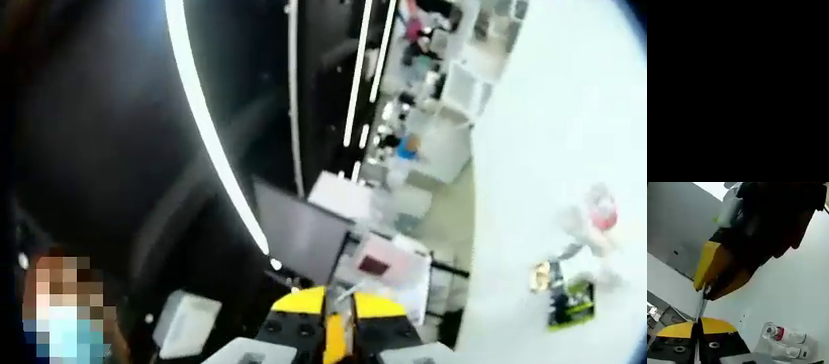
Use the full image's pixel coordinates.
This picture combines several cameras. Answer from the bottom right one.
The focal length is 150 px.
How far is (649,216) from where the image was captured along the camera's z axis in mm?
2802

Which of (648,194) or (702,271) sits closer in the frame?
(702,271)

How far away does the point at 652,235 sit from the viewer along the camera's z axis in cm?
322.1

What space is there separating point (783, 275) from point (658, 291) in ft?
8.565

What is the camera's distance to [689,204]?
2.512m

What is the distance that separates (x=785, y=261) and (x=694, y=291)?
2.726m

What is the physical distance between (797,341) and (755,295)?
0.473 meters

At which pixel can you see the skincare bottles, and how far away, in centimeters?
[795, 337], 33.7 centimeters

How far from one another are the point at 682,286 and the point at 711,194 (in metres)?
1.914

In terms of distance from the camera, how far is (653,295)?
256.5 cm

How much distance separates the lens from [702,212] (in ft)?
8.524

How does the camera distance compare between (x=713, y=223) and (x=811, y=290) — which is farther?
(x=713, y=223)

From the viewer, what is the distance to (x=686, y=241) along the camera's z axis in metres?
3.175

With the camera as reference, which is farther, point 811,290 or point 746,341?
point 746,341

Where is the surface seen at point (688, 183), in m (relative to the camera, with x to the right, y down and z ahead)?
(-0.789, -1.545, 2.211)

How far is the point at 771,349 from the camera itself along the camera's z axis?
34.9cm

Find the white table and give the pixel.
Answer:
[820,292]

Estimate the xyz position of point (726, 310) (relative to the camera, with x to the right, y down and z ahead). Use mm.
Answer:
(-62, 237, 957)

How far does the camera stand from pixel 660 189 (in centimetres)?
231.0
